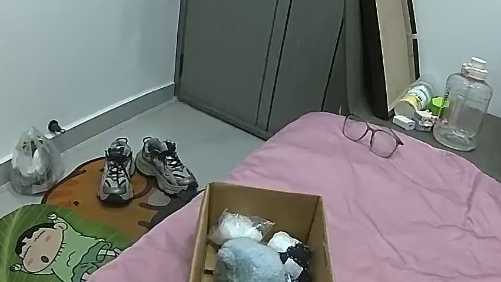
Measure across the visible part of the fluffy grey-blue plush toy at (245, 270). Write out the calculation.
True span ~ 8.6 cm
Edge pixels: (213, 274), (284, 267)
Span in the image = sqrt((284 - 213)**2 + (274 - 267)**2) = 71 px
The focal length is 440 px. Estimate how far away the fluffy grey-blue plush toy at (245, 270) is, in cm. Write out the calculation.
Depth = focal length * true span / span in the image = 440 * 8.6 / 71 = 53.3 cm
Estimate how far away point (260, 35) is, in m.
1.60
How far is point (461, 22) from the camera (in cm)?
122.7
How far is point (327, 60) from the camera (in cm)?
151.5
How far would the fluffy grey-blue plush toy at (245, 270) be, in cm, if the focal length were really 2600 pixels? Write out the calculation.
Depth = focal length * true span / span in the image = 2600 * 8.6 / 71 = 314.9 cm
